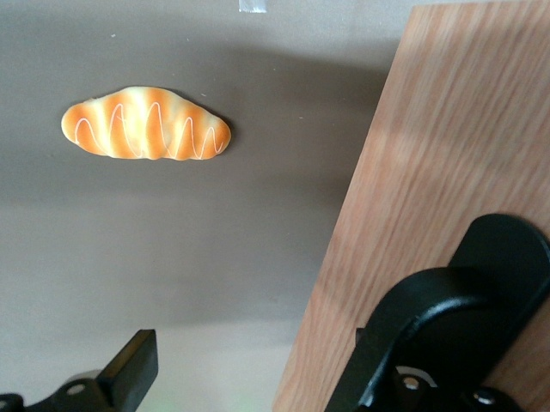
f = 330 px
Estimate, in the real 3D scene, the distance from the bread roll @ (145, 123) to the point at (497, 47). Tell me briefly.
It's about 23.9 cm.
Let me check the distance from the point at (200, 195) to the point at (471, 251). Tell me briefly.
Straight line: 28.3 cm.
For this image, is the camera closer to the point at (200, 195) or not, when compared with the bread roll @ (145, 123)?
no
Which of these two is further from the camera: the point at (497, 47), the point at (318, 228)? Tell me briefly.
The point at (318, 228) is deeper.
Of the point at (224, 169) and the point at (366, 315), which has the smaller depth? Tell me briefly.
The closer one is the point at (366, 315).
